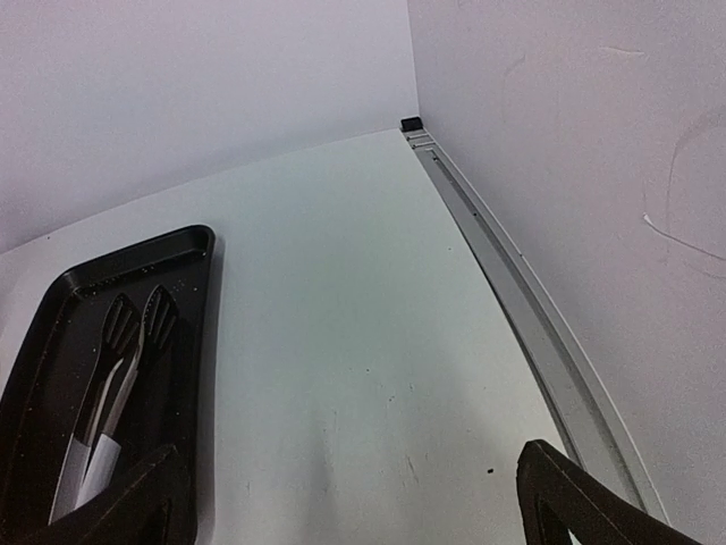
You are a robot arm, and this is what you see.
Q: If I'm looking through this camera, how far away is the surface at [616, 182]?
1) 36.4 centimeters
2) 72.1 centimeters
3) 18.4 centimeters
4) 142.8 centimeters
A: 3) 18.4 centimeters
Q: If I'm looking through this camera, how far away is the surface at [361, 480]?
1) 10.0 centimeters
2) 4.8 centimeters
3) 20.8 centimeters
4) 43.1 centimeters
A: 3) 20.8 centimeters
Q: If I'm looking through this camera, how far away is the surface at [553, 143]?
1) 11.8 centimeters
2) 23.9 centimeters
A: 2) 23.9 centimeters
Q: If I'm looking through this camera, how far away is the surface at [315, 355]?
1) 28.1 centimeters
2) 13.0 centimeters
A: 1) 28.1 centimeters
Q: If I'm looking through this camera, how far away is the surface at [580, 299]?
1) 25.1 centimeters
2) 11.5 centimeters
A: 1) 25.1 centimeters
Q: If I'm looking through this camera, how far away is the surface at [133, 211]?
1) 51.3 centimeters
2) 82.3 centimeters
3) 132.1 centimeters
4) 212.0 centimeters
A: 1) 51.3 centimeters
